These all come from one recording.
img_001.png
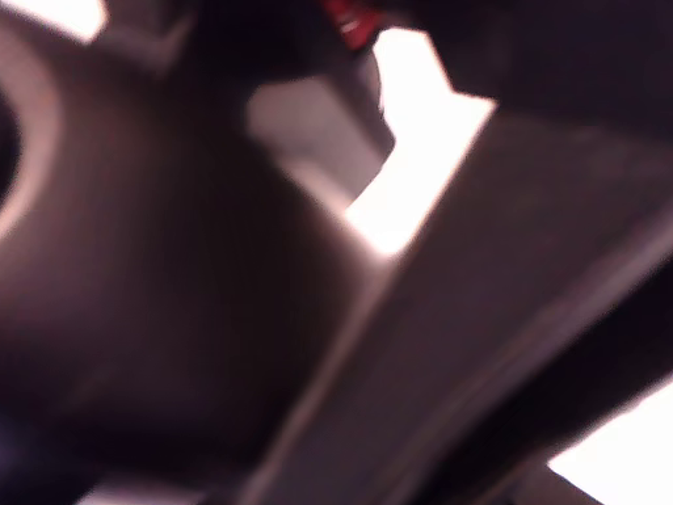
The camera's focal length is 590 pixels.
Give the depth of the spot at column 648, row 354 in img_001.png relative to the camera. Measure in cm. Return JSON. {"estimate_cm": 6.3}
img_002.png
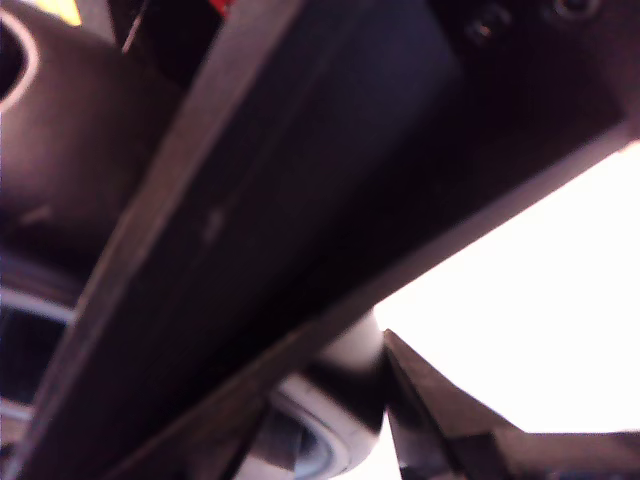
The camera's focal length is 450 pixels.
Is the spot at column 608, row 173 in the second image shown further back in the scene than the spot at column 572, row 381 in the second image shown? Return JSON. {"estimate": true}
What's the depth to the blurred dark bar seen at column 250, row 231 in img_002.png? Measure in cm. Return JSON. {"estimate_cm": 5.8}
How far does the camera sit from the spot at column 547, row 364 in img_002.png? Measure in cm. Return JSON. {"estimate_cm": 23.2}
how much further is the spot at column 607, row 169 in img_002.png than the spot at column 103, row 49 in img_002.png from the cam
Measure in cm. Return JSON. {"estimate_cm": 23.0}
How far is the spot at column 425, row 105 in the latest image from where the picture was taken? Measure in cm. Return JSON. {"estimate_cm": 6.3}
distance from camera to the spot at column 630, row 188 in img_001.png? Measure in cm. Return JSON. {"estimate_cm": 5.0}
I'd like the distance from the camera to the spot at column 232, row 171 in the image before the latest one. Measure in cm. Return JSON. {"estimate_cm": 7.7}
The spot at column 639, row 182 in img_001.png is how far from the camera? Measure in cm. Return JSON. {"estimate_cm": 5.0}
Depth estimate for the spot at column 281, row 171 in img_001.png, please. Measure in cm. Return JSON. {"estimate_cm": 8.1}
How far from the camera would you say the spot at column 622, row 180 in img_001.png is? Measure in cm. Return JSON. {"estimate_cm": 5.0}
